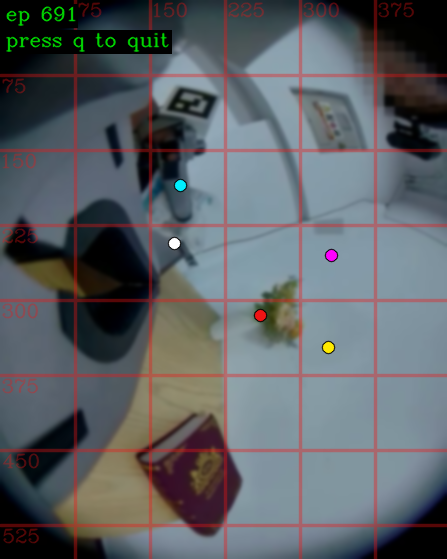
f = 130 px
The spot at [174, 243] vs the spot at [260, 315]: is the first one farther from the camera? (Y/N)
N
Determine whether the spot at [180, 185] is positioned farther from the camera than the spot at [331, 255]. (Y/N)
N
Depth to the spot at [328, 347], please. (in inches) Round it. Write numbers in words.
twelve inches
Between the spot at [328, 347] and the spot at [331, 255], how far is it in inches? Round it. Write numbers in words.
nineteen inches
